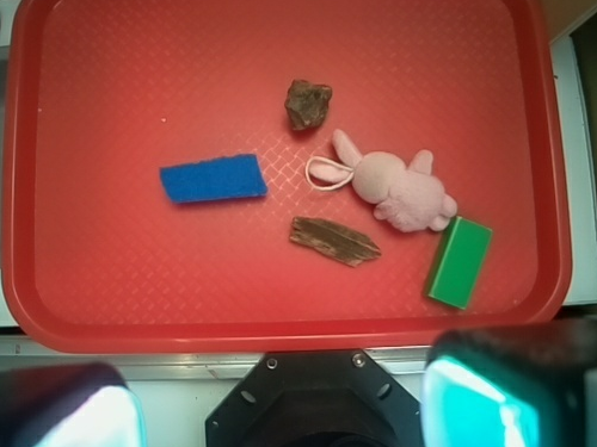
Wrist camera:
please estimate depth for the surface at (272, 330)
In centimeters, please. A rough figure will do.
27
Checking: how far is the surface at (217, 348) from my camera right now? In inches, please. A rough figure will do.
10
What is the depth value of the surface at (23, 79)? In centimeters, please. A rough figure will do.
28
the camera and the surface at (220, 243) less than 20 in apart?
yes
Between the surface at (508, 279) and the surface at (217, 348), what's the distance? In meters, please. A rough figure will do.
0.22
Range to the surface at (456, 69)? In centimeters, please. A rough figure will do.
31
